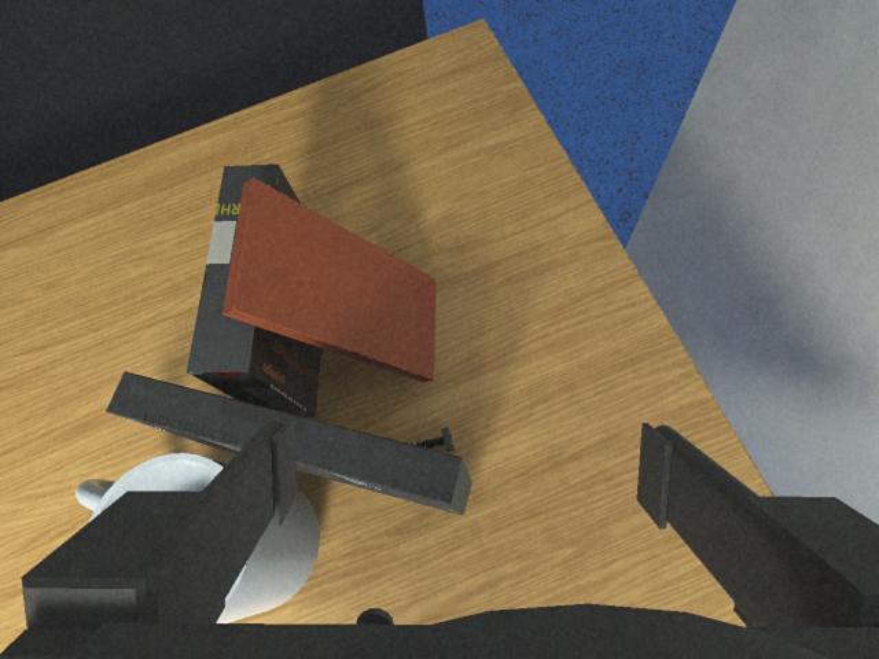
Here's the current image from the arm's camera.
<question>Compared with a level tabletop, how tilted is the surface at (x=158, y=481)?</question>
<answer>Around 90°</answer>
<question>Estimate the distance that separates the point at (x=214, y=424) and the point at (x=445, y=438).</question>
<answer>Around 0.133m</answer>
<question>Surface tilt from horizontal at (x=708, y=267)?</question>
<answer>Around 90°</answer>
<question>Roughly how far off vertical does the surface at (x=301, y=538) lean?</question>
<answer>Around 0°</answer>
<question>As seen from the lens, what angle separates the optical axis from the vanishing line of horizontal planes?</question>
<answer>Around 69°</answer>
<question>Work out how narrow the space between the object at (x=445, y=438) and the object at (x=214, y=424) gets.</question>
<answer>Around 0.008m</answer>
